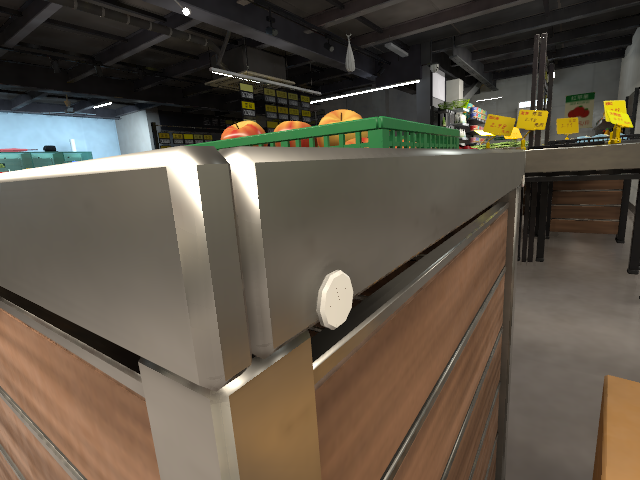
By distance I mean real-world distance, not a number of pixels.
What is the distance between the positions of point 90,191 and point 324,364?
5.03 inches

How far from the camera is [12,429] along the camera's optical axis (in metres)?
0.42

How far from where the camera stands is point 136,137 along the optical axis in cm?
897.8

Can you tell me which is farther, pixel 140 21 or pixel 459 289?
pixel 140 21

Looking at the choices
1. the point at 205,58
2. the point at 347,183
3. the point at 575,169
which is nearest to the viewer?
the point at 347,183

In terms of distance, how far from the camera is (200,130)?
32.020ft

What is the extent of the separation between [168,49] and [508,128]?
473.7cm

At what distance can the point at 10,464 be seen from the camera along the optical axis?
18.54 inches

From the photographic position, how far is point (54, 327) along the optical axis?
0.23 metres

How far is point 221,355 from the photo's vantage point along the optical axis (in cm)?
9.6

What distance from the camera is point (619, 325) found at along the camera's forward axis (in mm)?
1676

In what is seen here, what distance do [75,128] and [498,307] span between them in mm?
10703

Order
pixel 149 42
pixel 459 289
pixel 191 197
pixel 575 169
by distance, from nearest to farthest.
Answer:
pixel 191 197 → pixel 459 289 → pixel 575 169 → pixel 149 42

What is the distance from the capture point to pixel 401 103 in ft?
26.36

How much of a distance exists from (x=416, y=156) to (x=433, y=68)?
19.957 feet

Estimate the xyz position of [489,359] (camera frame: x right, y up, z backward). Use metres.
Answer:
(0.311, -0.219, -0.636)

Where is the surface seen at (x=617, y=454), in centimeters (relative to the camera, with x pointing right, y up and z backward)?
(35.9, -25.9, -41.9)

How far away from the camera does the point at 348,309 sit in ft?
0.47

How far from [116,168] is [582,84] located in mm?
9795

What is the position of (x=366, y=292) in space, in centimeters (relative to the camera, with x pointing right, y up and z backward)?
(13.0, -14.6, -96.8)

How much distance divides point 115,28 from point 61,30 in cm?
63.8

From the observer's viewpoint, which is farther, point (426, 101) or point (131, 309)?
point (426, 101)

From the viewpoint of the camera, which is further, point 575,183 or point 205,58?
point 205,58
